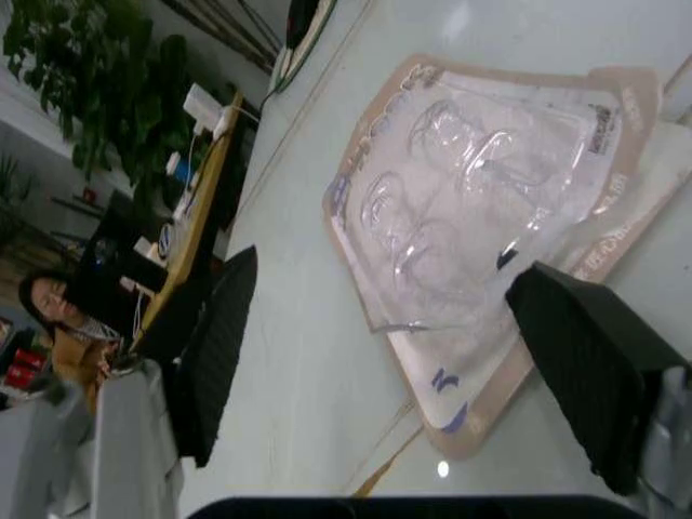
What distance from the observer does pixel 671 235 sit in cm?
8.9

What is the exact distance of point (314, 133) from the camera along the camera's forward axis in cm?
36.1

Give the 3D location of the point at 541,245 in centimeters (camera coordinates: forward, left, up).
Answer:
(11.5, -6.6, 0.4)

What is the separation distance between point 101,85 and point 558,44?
8.394ft

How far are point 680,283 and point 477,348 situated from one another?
5.4 centimetres

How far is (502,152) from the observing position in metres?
0.139

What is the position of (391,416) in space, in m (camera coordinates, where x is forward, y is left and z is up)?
(0.146, -0.021, -0.048)

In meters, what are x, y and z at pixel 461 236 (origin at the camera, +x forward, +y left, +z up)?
(0.141, -0.048, 0.008)

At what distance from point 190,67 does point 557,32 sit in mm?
2819

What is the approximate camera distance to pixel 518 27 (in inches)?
6.62

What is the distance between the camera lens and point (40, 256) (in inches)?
112.50

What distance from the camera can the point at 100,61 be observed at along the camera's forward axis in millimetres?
2101

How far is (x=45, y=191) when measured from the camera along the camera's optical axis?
2839 mm

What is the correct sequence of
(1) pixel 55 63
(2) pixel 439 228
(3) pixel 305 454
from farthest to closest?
(1) pixel 55 63 → (3) pixel 305 454 → (2) pixel 439 228

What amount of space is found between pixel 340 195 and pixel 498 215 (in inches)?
4.83

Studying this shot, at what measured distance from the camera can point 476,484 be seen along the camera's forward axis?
0.358ft

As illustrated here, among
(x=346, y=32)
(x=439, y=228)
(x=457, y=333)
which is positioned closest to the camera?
(x=457, y=333)

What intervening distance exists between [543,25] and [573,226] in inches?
3.47

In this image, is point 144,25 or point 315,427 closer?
point 315,427

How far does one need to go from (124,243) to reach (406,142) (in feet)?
4.090

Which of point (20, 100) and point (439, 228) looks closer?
point (439, 228)

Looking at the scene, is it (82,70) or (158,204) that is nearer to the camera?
(82,70)

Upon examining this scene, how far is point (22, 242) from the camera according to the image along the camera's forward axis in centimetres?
280.4
